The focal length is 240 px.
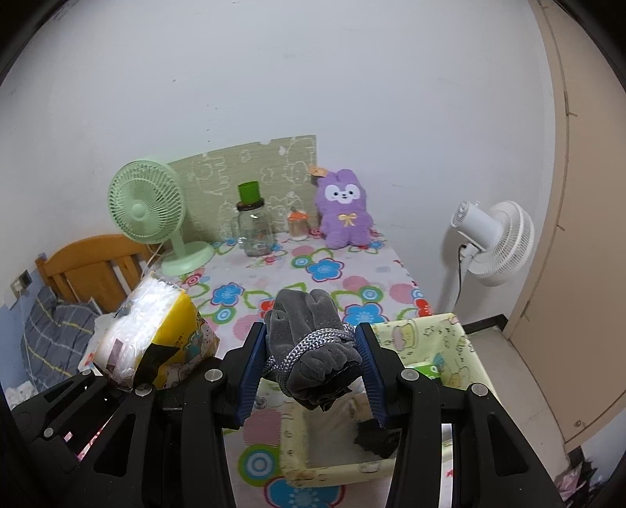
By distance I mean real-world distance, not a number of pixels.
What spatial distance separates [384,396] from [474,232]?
69.5cm

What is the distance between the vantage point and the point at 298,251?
0.614 metres

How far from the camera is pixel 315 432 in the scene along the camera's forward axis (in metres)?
0.226

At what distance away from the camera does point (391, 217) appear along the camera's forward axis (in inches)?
28.64

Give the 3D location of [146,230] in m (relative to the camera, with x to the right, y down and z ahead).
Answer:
(-0.385, -0.089, 0.467)

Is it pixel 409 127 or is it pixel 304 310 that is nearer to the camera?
pixel 304 310

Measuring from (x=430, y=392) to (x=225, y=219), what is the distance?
0.731 m

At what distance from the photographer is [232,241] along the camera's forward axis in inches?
28.15

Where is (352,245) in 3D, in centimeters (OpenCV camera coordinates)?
(10.7, -5.9, 61.2)

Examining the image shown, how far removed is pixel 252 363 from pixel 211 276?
51.9 centimetres

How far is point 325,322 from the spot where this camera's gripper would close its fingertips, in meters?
0.028

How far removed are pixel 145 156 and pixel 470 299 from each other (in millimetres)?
1434

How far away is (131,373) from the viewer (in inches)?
2.41

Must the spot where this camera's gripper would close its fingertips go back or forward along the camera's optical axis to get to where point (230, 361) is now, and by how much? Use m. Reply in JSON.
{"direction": "back", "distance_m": 0.044}

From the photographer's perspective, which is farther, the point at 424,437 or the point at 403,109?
the point at 403,109

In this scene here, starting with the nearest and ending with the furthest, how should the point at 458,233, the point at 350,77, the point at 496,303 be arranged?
the point at 350,77, the point at 458,233, the point at 496,303

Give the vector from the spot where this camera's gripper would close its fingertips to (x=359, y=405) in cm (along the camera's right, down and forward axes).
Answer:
(4.8, 10.4, 8.5)

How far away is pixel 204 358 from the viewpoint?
9.7cm

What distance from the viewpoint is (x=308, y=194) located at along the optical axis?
0.681 meters

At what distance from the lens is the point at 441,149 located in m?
0.610

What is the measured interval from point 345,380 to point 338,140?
650 millimetres

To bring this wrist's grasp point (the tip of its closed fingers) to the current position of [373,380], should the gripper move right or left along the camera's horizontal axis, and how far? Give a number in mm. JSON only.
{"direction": "right", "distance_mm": 21}

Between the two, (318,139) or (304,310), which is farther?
(318,139)

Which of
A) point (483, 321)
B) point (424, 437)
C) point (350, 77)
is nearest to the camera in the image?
point (424, 437)

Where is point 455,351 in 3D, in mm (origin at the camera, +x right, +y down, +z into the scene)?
(161, 94, 224)

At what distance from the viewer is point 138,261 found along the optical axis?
0.737 m

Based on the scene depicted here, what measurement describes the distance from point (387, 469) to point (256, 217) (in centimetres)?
55.0
